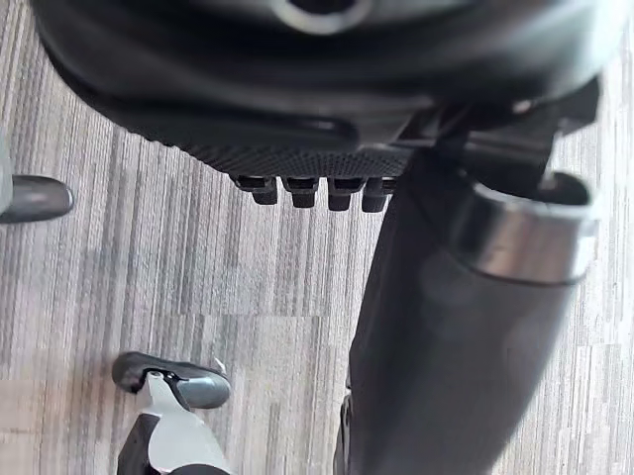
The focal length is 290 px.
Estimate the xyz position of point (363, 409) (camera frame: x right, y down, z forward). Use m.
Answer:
(0.008, 0.038, 0.072)

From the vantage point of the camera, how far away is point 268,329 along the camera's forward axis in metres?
0.614

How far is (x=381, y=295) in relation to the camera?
2.53 inches

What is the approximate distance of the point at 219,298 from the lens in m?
0.584

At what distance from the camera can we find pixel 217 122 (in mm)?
50

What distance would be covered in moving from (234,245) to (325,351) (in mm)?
306

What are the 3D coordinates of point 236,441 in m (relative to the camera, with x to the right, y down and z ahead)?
(-0.189, 0.381, 0.596)

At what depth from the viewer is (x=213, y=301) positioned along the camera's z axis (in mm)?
581

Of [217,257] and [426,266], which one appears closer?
[426,266]

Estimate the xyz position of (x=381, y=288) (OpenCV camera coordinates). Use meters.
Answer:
(0.011, 0.008, 0.065)

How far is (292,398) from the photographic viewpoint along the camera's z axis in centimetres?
63.5

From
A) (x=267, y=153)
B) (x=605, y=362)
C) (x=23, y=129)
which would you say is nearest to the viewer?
(x=267, y=153)

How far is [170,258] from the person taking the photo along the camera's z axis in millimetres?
559

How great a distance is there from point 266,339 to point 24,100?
1.972 feet

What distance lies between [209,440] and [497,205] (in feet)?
1.314

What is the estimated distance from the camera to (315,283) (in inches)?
25.50

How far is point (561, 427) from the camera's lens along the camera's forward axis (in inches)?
40.18

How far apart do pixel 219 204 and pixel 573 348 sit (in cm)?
126.0

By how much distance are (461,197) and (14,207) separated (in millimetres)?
662

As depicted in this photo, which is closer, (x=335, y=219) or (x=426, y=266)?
(x=426, y=266)

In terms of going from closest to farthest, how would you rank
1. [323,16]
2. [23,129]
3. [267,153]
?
[323,16] → [267,153] → [23,129]

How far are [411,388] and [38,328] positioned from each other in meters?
0.686

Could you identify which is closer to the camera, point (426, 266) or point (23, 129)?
point (426, 266)
